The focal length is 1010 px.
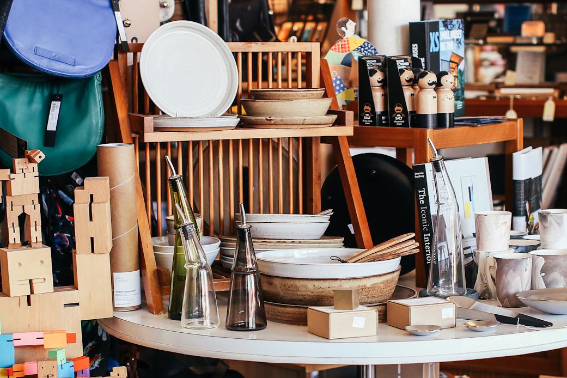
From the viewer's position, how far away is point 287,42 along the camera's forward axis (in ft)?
8.82

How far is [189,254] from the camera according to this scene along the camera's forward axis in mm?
2226

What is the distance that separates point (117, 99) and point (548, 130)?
3.14m

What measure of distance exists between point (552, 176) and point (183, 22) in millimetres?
2812

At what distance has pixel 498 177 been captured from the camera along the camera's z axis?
487cm

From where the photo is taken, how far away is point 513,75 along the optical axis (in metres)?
5.02

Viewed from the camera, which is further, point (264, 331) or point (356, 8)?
point (356, 8)

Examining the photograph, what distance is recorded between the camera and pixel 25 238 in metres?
2.52

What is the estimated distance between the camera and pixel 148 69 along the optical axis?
2.49m

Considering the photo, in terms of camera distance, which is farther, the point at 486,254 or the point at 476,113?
the point at 476,113

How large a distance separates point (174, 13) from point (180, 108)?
663 millimetres

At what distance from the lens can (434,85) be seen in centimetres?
259

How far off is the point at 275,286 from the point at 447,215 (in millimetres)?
450

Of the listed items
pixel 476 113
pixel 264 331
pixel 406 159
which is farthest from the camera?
pixel 476 113

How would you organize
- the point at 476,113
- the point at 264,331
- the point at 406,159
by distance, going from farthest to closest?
1. the point at 476,113
2. the point at 406,159
3. the point at 264,331

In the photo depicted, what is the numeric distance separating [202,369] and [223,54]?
2.84ft

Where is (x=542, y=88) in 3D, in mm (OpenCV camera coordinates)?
(1270, -493, 4936)

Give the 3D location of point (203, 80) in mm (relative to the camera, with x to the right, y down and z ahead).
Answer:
(-199, -269, 2556)

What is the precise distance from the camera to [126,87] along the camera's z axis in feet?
8.61

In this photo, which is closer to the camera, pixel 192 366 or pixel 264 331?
pixel 264 331

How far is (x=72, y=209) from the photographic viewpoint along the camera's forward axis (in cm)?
269

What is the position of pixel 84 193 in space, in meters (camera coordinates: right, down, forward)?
(-0.44, 0.01, 2.25)

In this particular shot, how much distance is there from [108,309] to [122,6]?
0.89 metres
